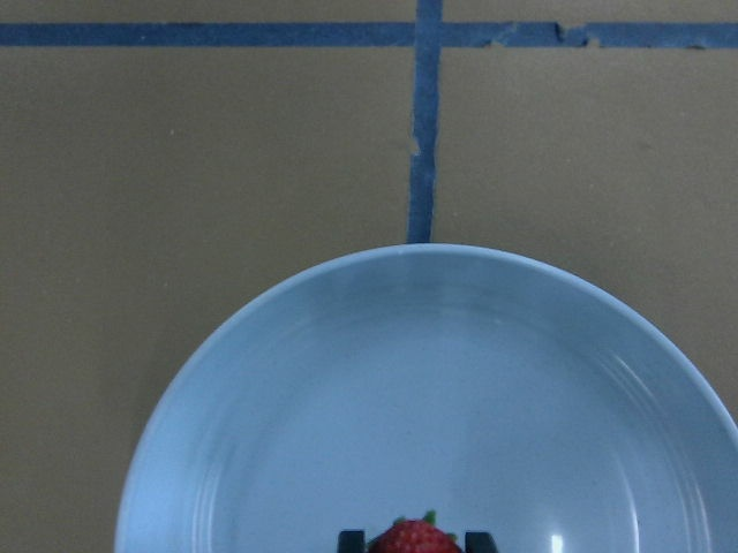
Taking 10 centimeters as the threshold, is the spot at [183, 78] beyond it from the camera? (Y/N) Y
Verify: the spot at [373, 312] has smaller depth from the camera than the spot at [58, 90]. (Y/N) Y
Under 11 centimeters from the camera, the spot at [518, 90]? (Y/N) N
For this image, is the camera closer to the spot at [623, 516] or not, when compared with the spot at [113, 199]? (Y/N) Y
Is the spot at [590, 470] more than 34 centimeters from where the picture was taken? (Y/N) N
